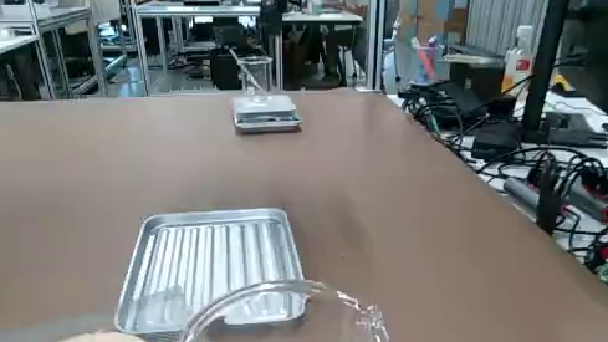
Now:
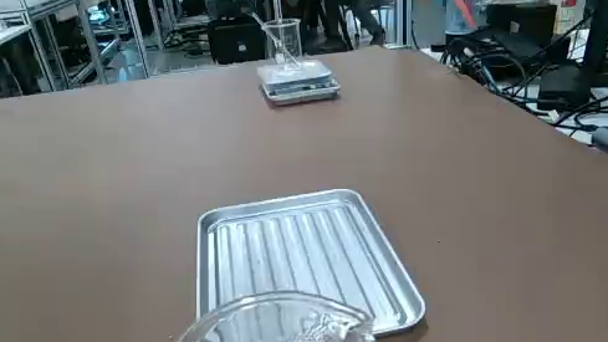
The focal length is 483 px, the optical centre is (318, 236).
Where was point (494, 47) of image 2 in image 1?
[444, 99]
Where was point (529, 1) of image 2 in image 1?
[481, 62]
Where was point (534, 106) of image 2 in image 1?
[468, 154]
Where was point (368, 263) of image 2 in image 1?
[276, 269]
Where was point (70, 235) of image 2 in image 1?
[32, 226]
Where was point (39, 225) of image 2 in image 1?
[7, 215]
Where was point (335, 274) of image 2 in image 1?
[246, 275]
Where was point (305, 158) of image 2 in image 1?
[253, 180]
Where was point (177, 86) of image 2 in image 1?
[159, 106]
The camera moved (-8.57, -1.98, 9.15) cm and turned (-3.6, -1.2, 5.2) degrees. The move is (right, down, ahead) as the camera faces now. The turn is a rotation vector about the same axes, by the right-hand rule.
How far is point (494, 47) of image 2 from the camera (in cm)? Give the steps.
Match in image 1: (444, 99)
Lens distortion: small
Corrected for the turn = (444, 99) rotated by (3.6, 1.2, -5.2) degrees = (443, 53)
Parallax in x = 443 - 494 = -51 px
Pixels from centre = 443 - 318 = 125 px
Depth = (focal length * move right - pixels from centre * move ahead) / parallax = (483 * (-8.57) - 125 * 9.15) / (-51) = (-4139.31 - 1143.75) / (-51) = -5283.06 / (-51) = 103.6 cm
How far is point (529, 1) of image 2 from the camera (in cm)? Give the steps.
Match in image 1: (481, 62)
Lens distortion: small
Corrected for the turn = (481, 62) rotated by (3.6, 1.2, -5.2) degrees = (478, 10)
Parallax in x = 478 - 529 = -51 px
Pixels from centre = 478 - 318 = 160 px
Depth = (focal length * move right - pixels from centre * move ahead) / parallax = (483 * (-8.57) - 160 * 9.15) / (-51) = (-4139.31 - 1464) / (-51) = -5603.31 / (-51) = 109.9 cm
